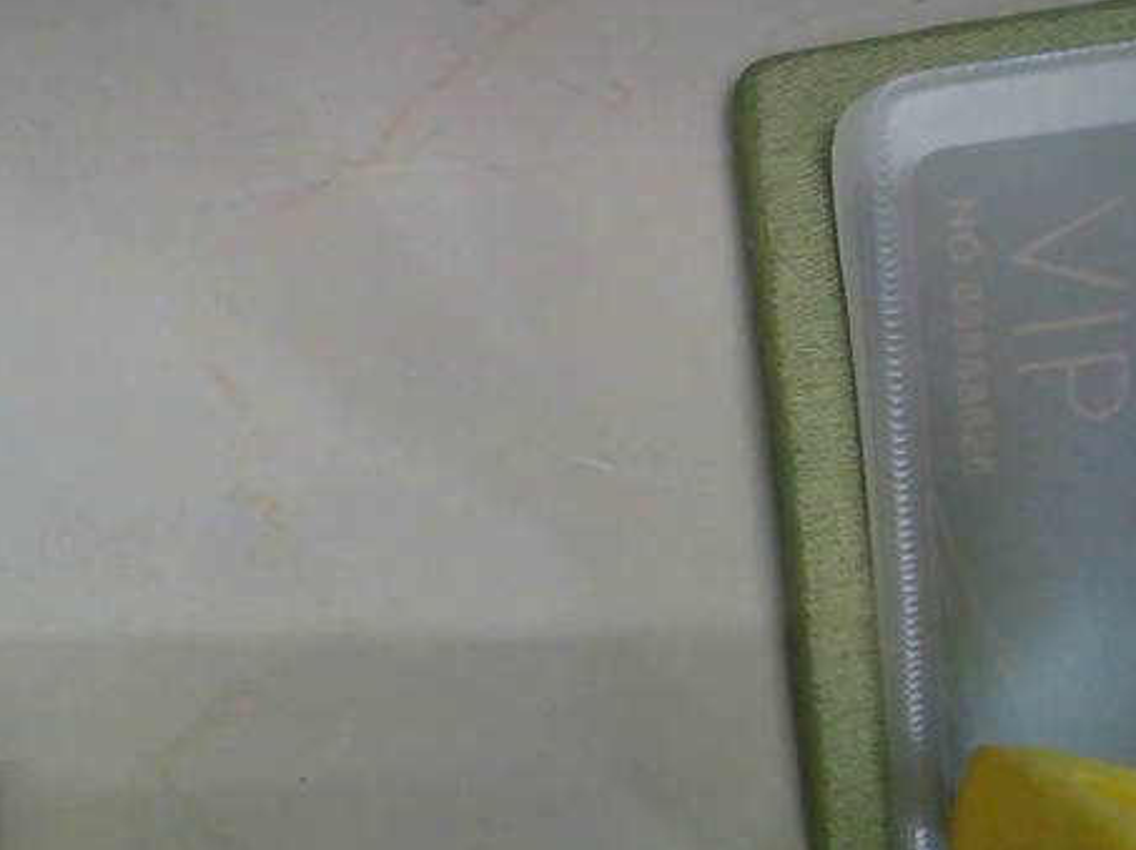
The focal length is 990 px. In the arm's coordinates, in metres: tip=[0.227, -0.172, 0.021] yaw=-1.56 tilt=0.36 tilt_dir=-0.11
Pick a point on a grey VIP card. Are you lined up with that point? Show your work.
Grey VIP card: at (1064, 412)
Going straight down, the gripper lands at: (450, 769)
Error right in the picture ≈ 0.058 m
Error up in the picture ≈ 0.036 m
Picture right, in the arm's axes = (cos(yaw), sin(yaw)) = (cos(-1.56), sin(-1.56)) = (0.011, -1.000)
Picture up, in the arm's axes = (-sin(yaw), cos(yaw)) = (1.000, 0.011)
Move = error right * picture right + error up * picture up = 0.058 * (0.011, -1.000) + 0.036 * (1.000, 0.011) = (0.037, -0.058) m
Target = tip + move = (0.227, -0.172) + (0.037, -0.058) = (0.264, -0.230) m
Distance to move = sqrt(0.037^2 + (-0.058)^2) = 0.069 m
Lined up (within 0.02 m)? 0.069 >= 0.02, so no
